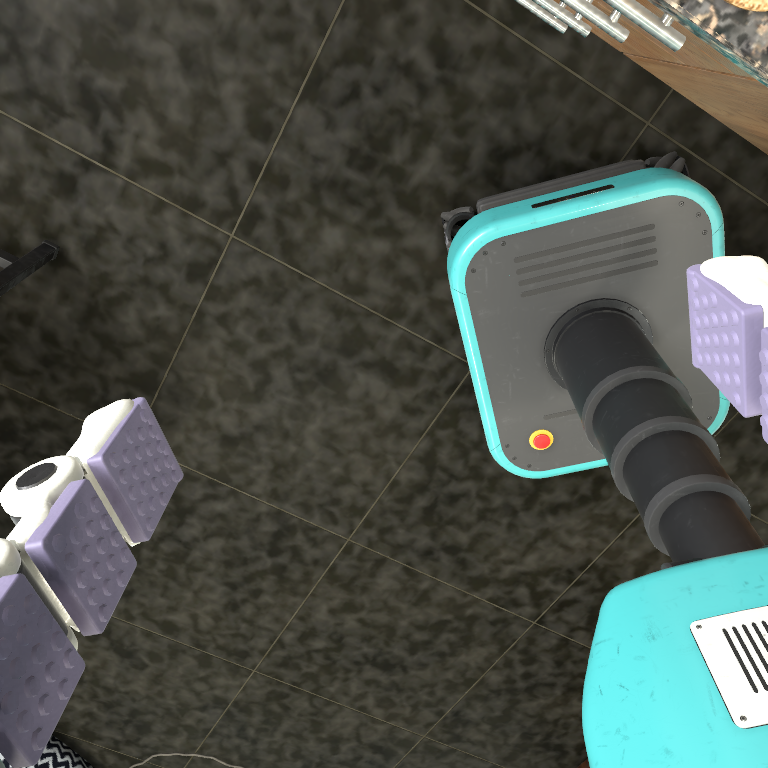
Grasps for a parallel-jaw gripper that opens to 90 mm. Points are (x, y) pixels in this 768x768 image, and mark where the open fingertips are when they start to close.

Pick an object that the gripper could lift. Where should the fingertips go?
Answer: [[527, 443], [554, 435]]

